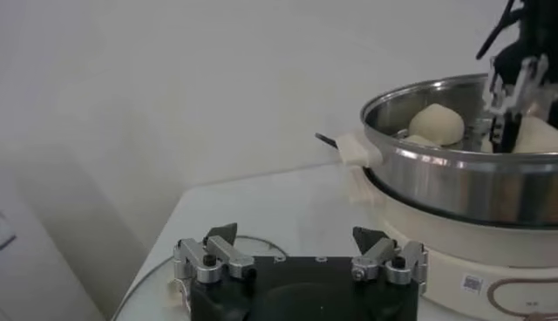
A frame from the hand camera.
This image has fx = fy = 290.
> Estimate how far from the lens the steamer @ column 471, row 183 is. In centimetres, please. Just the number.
24.2
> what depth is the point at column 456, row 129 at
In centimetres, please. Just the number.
40.5
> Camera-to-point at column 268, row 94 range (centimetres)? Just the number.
66.4
